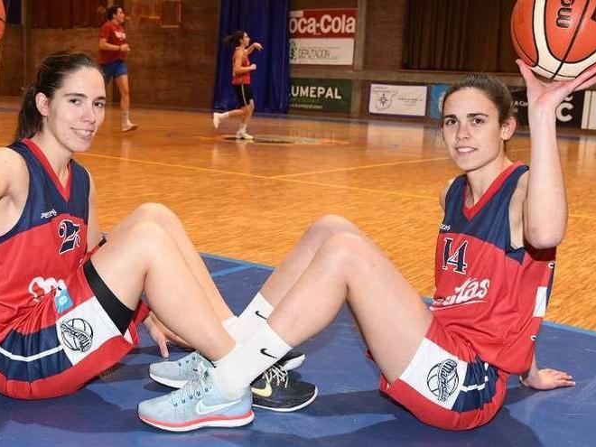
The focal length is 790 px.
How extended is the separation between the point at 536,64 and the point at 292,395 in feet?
3.82

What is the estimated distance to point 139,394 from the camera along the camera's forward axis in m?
2.24

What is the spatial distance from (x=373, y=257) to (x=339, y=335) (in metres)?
0.92

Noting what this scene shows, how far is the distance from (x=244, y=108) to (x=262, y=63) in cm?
798

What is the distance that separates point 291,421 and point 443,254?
2.02 ft

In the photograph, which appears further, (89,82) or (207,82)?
(207,82)

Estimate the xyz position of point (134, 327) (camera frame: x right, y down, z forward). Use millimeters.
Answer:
(-447, 283, 2145)

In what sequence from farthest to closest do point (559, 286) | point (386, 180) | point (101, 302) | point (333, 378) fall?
1. point (386, 180)
2. point (559, 286)
3. point (333, 378)
4. point (101, 302)

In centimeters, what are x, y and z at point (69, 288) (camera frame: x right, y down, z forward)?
(-60, 17, 206)

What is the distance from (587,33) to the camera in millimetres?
2195

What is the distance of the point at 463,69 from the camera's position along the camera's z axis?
1615cm

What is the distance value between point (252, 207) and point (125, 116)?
6098 mm

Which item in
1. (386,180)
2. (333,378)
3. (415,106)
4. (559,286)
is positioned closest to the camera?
(333,378)

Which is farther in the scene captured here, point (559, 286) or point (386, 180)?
point (386, 180)

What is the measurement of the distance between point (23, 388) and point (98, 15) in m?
19.8

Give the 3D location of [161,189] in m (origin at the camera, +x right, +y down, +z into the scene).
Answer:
(-1.03, -0.26, 5.93)

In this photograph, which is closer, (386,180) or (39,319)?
(39,319)

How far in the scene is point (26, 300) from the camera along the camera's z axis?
6.92 ft

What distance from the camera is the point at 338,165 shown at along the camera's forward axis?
798 cm

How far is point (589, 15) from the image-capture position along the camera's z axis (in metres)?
2.22

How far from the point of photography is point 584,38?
2193 millimetres

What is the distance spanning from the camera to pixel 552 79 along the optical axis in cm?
229

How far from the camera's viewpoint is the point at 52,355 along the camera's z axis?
79.9 inches
